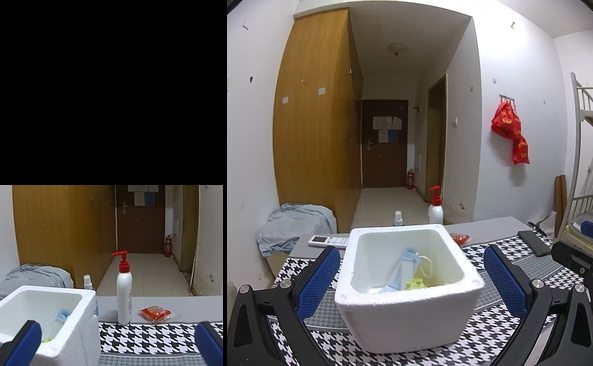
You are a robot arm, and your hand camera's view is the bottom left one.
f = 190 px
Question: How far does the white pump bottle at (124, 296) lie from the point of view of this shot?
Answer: 0.467 m or so.

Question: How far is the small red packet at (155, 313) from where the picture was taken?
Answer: 0.504 m.

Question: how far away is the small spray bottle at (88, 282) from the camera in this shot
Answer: Close to 0.513 m.

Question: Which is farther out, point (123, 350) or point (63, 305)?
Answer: Point (123, 350) sits farther back.

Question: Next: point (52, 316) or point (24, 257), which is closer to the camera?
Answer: I'd say point (52, 316).

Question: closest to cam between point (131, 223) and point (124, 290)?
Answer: Looks like point (124, 290).

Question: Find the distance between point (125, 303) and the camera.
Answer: The depth is 0.474 m.

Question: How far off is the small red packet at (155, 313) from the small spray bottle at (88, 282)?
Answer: ~0.207 m

